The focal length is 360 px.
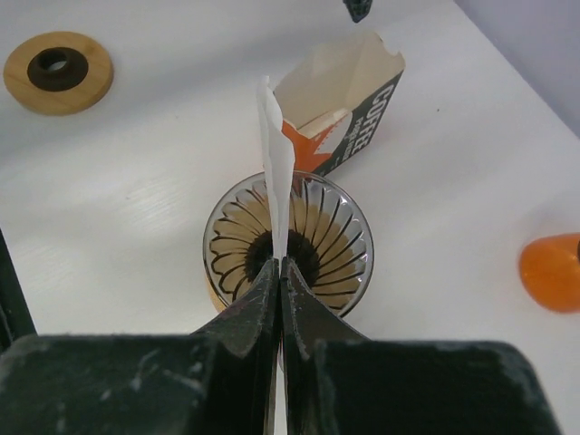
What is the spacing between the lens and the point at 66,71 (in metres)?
0.423

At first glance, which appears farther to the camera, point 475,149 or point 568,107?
point 568,107

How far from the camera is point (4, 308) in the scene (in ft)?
1.120

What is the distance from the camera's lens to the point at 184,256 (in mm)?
378

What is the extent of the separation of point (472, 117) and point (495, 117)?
3.5 centimetres

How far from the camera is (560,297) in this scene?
37.8 centimetres

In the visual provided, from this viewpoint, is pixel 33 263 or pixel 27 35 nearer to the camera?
pixel 33 263

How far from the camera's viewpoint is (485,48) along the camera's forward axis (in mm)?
539

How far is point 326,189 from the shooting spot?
24.8 cm

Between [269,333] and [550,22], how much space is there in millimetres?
609

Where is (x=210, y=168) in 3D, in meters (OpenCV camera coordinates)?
(-0.093, -0.062, 0.418)

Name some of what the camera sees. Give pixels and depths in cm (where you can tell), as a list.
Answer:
- dripper (337, 243): 26.0 cm
- orange carton (355, 116): 34.8 cm
- wooden ring (88, 76)
- coffee filter (276, 154): 14.7 cm
- orange beaker (553, 272)

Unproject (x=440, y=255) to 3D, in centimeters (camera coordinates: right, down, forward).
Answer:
(17.5, 4.0, 41.1)

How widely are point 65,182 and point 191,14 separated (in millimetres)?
292

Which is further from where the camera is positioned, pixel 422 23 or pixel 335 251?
pixel 422 23

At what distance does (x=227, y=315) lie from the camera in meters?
0.088

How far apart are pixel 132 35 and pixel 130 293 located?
34.6 cm

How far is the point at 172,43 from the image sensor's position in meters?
0.476
